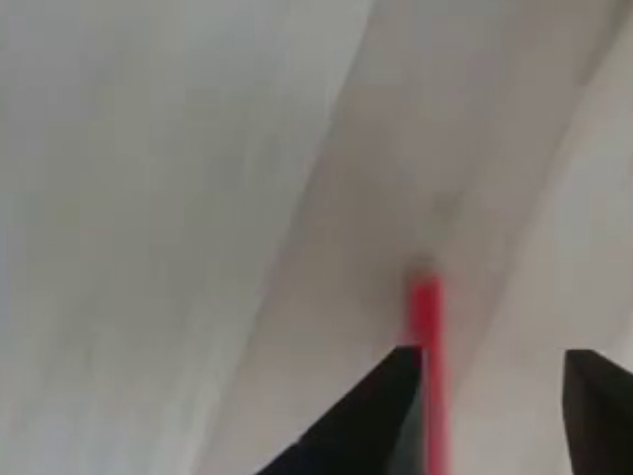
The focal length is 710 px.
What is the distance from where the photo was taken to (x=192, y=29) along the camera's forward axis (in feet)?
0.47

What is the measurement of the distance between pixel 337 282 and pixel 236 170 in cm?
3.0

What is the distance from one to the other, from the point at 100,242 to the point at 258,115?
0.04 metres

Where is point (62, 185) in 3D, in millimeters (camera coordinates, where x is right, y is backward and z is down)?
(-47, -143, -9)

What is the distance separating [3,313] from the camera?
0.476 feet

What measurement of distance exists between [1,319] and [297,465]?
94 millimetres

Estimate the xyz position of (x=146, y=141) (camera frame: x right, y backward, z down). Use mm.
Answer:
(-32, -144, -18)

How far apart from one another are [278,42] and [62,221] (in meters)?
0.05

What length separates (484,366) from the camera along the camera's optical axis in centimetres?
15.4

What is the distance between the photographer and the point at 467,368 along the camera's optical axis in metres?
0.15

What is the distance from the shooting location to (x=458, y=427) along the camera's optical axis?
0.15 metres

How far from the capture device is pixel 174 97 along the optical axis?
14.3cm

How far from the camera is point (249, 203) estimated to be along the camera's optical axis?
146 millimetres

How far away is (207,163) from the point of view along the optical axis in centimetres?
14.5
